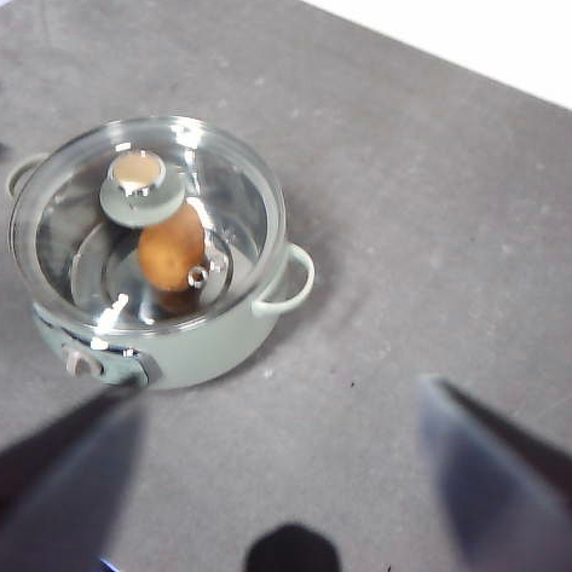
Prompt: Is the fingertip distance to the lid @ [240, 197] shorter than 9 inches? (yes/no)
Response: No.

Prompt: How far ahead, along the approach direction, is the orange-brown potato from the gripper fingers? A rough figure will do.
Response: Close to 14 inches.

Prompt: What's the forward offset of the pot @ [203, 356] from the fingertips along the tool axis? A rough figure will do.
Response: Looks like 12 inches.

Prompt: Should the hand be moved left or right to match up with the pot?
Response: Left.

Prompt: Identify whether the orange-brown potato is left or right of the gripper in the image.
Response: My answer: left.

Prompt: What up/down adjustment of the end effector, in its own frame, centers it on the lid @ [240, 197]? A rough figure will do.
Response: You'd move 2 inches down.

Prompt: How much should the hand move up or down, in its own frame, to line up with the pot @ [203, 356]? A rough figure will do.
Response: You'd move 6 inches down.

